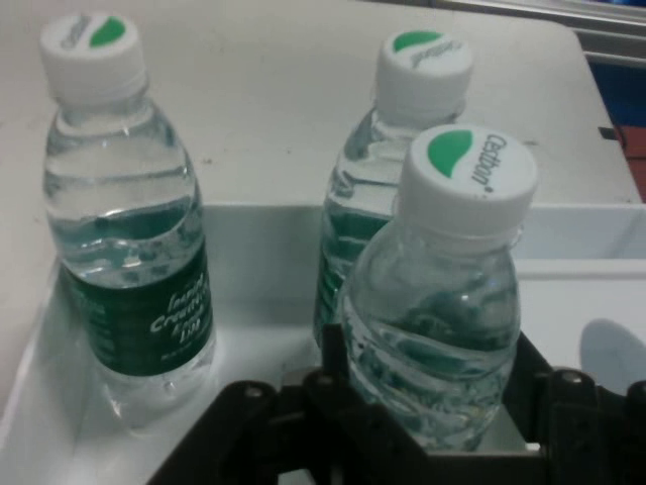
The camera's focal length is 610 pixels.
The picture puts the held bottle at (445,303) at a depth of 6.1 inches.
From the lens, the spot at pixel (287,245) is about 13.0 inches away.
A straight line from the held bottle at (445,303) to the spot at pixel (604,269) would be 6.9 inches long.
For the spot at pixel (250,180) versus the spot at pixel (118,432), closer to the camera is the spot at pixel (118,432).
